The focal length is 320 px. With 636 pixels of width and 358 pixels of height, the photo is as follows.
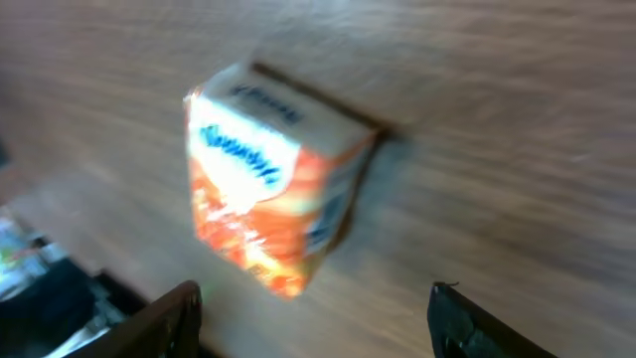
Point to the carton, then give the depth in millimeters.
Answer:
(273, 203), 93 millimeters

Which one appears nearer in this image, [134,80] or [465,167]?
[465,167]

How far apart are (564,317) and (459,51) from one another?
83mm

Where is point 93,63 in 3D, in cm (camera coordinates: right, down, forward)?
(-11.4, -6.0, 16.5)

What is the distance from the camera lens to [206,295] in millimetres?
254

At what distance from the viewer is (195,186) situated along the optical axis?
111 millimetres

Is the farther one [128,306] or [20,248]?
[20,248]

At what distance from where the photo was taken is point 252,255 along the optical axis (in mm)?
117

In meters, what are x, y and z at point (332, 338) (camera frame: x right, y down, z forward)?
(0.010, 0.088, 0.177)

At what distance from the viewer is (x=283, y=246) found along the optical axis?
0.345 ft

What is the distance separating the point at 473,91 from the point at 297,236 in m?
0.06

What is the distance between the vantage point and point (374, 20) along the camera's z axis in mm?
81

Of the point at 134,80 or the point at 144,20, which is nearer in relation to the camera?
the point at 144,20

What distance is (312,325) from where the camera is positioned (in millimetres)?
181

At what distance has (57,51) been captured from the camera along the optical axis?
179 mm

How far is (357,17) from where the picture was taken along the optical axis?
0.08 meters

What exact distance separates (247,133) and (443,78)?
51 mm
